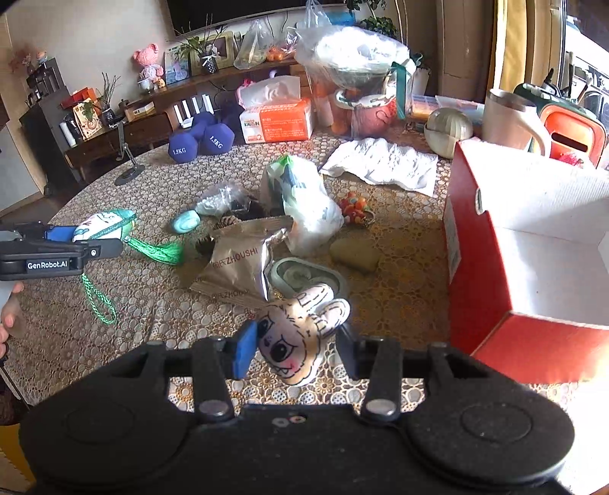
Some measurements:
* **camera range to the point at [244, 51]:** 50 inches.
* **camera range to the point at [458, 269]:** 9 inches.
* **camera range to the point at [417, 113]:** 19 inches.
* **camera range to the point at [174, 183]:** 19 inches.
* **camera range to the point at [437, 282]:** 10 inches.
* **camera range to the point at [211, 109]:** 65 inches.
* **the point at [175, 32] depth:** 52 inches.
